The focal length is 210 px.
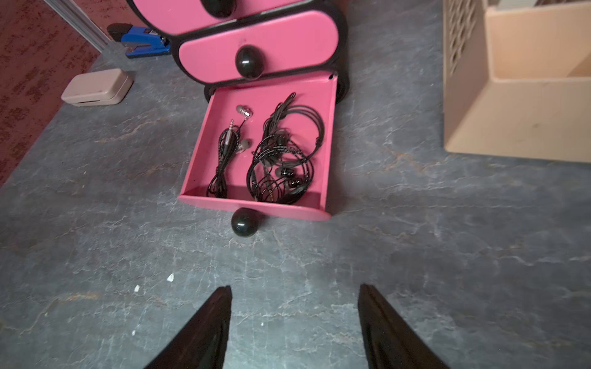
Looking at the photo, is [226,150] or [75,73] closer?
[226,150]

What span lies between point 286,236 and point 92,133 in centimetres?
46.8

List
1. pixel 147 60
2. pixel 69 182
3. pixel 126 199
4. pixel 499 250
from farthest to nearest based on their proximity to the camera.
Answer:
pixel 147 60
pixel 69 182
pixel 126 199
pixel 499 250

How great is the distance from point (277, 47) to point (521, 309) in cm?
29.6

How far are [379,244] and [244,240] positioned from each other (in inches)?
5.83

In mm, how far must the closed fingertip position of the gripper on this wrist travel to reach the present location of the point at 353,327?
125

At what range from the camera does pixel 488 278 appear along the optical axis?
0.172m

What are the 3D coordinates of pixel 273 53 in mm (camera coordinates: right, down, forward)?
(-18, -125, 218)

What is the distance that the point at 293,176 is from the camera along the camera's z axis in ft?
0.799

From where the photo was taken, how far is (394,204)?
214 millimetres

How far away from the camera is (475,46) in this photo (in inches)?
6.65

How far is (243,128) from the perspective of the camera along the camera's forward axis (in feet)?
0.972

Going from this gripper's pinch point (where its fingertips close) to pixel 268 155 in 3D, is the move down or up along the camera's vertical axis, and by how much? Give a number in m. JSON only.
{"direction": "up", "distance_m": 0.079}

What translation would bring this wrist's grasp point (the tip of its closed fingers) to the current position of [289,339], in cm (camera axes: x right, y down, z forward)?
(-0.2, 8.8, 9.7)

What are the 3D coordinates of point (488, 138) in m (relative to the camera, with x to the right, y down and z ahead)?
(0.175, -0.034, 0.184)

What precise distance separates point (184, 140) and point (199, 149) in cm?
9.2

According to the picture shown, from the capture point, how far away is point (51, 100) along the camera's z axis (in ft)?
1.773

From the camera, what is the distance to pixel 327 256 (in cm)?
21.2

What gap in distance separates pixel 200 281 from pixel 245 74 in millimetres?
219

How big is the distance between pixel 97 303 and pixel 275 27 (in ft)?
1.208

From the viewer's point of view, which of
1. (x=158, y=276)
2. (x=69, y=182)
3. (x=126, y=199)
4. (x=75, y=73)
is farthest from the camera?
(x=75, y=73)

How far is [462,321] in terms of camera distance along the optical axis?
0.166m

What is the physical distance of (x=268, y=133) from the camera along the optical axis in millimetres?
268

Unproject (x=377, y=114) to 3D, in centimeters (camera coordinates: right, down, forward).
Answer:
(10.9, -7.7, 26.2)

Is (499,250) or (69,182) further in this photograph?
(69,182)

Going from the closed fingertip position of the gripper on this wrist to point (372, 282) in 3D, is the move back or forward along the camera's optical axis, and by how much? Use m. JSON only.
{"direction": "forward", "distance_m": 0.098}

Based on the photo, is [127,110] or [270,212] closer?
[270,212]
